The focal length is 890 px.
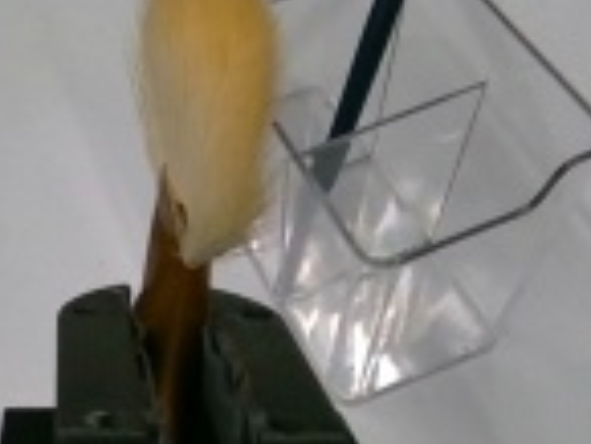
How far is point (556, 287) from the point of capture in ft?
1.067

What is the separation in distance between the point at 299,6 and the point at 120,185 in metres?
0.110

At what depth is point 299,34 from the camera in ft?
0.913

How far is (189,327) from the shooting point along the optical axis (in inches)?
3.67

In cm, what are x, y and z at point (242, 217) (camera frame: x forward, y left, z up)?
(8.1, 0.5, 0.0)

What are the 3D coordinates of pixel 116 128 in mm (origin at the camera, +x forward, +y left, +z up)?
(355, 72, 38)

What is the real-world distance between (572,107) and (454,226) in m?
0.074

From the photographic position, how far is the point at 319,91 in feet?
1.003

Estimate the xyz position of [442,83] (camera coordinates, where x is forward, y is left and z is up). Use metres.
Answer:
(0.282, -0.040, 0.040)

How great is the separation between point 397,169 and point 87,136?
13.7cm

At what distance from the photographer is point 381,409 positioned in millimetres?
295

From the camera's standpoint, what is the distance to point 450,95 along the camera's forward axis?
0.260m

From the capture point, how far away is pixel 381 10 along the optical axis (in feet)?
0.884

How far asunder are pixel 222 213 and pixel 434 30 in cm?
20.7

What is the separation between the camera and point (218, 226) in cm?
8.1

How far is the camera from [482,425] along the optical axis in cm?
29.4
